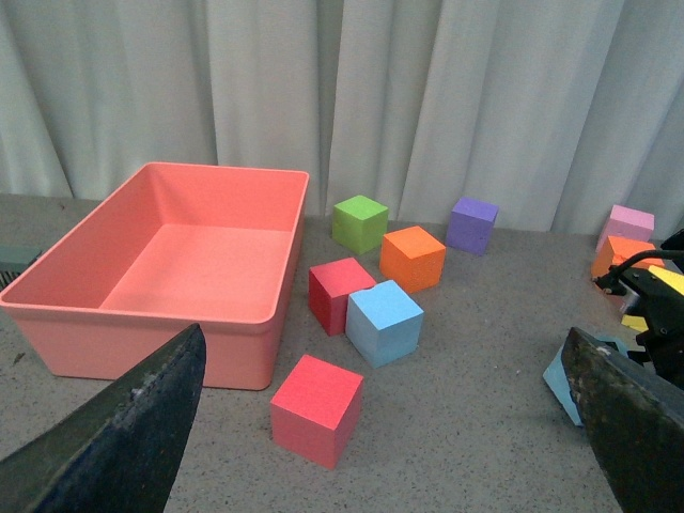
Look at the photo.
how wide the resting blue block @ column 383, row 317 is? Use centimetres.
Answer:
About 8.5 centimetres, judging by the image.
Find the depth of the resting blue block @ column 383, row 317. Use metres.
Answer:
0.430 metres.
